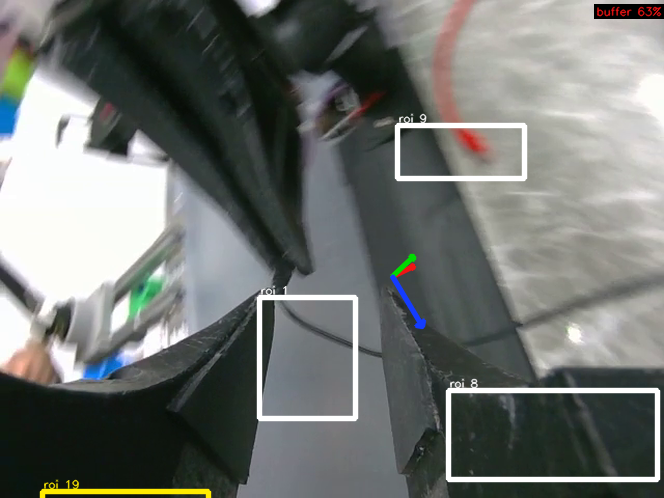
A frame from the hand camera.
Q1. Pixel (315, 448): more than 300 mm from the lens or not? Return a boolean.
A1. true

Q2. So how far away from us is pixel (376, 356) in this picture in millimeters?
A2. 399 mm

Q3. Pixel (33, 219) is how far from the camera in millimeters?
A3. 2046 mm

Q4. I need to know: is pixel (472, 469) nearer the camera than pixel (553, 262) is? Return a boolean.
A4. true

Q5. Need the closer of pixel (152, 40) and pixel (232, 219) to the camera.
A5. pixel (152, 40)

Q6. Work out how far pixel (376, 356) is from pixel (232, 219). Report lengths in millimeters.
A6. 265 mm

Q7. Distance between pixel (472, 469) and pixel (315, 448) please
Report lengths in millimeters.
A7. 417 mm

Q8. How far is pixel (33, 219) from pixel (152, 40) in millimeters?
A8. 2421 mm

